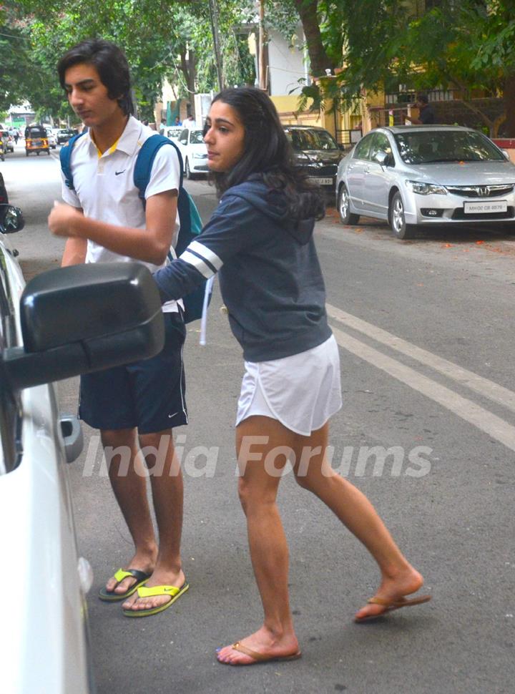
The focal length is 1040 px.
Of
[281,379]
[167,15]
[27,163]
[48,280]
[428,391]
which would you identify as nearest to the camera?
[48,280]

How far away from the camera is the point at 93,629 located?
144 inches

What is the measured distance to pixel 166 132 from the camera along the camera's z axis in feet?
152

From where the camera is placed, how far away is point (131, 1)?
37.3m

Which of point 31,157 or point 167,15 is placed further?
point 31,157

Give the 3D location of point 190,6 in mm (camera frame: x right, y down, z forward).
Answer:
(-2366, -12060, 36969)

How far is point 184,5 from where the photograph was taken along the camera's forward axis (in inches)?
1387

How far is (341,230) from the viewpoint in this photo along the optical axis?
55.5ft

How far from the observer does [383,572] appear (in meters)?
3.61

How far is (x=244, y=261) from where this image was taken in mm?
3160

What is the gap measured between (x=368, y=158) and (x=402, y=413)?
1080cm

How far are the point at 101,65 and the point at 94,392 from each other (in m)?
1.14

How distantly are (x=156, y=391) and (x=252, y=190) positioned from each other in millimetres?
930

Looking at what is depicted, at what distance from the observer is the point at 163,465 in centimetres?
377

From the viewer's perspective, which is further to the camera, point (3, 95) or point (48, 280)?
point (3, 95)

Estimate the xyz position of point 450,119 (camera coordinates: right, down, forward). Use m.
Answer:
(5.31, -6.27, 28.77)

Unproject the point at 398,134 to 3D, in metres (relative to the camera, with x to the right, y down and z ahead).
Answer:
(2.16, -3.27, 16.03)

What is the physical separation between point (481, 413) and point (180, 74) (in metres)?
57.3

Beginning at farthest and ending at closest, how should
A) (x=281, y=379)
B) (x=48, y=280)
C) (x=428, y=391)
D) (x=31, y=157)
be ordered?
(x=31, y=157) → (x=428, y=391) → (x=281, y=379) → (x=48, y=280)

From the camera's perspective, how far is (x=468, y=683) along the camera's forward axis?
3246mm

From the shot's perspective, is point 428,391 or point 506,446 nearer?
point 506,446

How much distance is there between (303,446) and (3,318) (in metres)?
1.03

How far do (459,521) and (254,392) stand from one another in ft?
5.63
